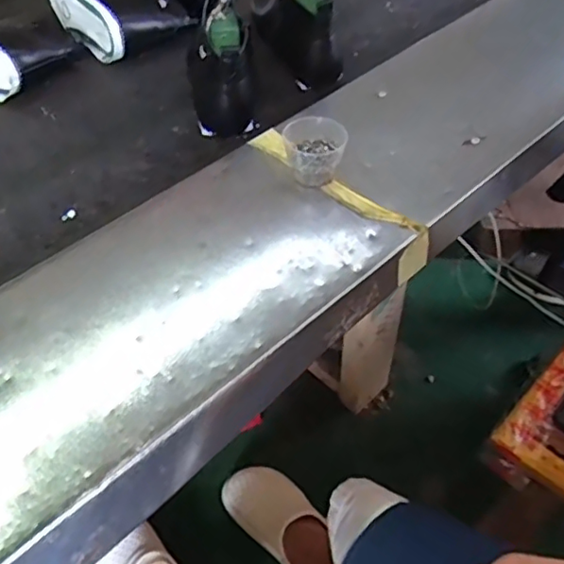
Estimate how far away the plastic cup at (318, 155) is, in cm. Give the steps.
Endpoints: (314, 115), (314, 187)
Physical size: about 7.5 cm
Apparent size = 187 - 115 = 72 px
Focal length: about 590 px
Distance = focal length * physical size / apparent size = 590 * 7.5 / 72 = 61.5 cm
